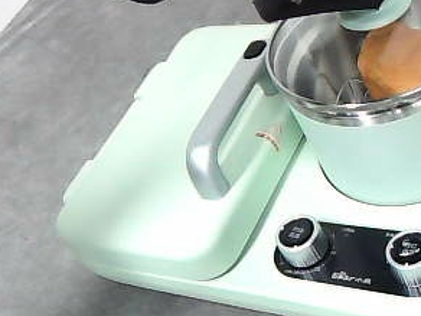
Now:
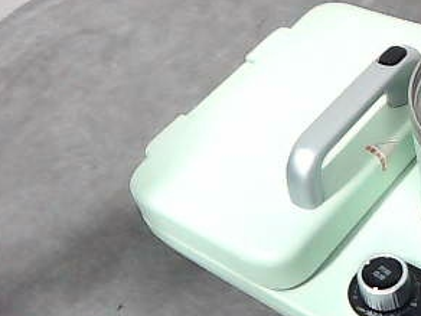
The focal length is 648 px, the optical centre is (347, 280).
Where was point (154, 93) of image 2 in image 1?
[65, 159]
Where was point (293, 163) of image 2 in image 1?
[192, 162]
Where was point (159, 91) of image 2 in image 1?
[68, 156]
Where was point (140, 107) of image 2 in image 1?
[55, 175]
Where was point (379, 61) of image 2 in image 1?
[244, 57]
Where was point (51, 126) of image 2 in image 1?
out of view
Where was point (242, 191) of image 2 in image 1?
[157, 203]
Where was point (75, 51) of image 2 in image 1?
out of view
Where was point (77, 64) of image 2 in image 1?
out of view
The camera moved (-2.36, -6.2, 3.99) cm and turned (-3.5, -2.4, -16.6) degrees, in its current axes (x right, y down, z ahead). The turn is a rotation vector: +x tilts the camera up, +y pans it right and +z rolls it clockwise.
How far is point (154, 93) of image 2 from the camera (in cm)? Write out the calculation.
Same point in image 1: (65, 159)
Lens distortion: small
Without the rotation = (65, 159) rotated by (3.5, 2.4, 16.6) degrees = (144, 48)
Disparity in y = 48 - 93 = -45 px
Pixels from centre = 48 - 280 = -232 px
Depth = (focal length * move down - pixels from centre * move ahead) / disparity = (648 * (-6.2) - (-232) * 3.99) / (-45) = (-4017.6 - (-925.68)) / (-45) = -3091.92 / (-45) = 68.7 cm
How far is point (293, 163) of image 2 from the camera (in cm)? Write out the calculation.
Same point in image 1: (192, 162)
Lens distortion: small
Without the rotation = (192, 162) rotated by (3.5, 2.4, 16.6) degrees = (264, 86)
Disparity in y = 86 - 163 = -77 px
Pixels from centre = 86 - 280 = -194 px
Depth = (focal length * move down - pixels from centre * move ahead) / disparity = (648 * (-6.2) - (-194) * 3.99) / (-77) = (-4017.6 - (-774.06)) / (-77) = -3243.54 / (-77) = 42.1 cm
